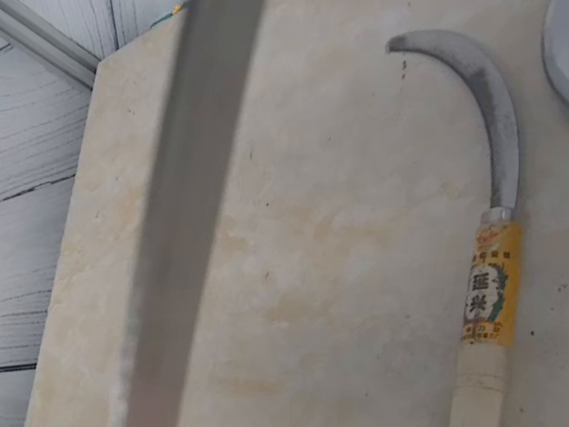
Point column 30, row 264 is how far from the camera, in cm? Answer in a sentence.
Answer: Measured from the camera, point column 30, row 264 is 63.1 cm away.
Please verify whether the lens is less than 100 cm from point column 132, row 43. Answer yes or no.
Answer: yes
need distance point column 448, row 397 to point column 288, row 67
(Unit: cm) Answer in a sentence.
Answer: The 3D distance between point column 448, row 397 and point column 288, row 67 comes to 27.8 cm.
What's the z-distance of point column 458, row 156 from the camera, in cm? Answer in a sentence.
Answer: Measured from the camera, point column 458, row 156 is 39.5 cm away.
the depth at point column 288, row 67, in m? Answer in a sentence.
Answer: Point column 288, row 67 is at a depth of 0.513 m.
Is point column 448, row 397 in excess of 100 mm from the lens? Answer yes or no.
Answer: yes
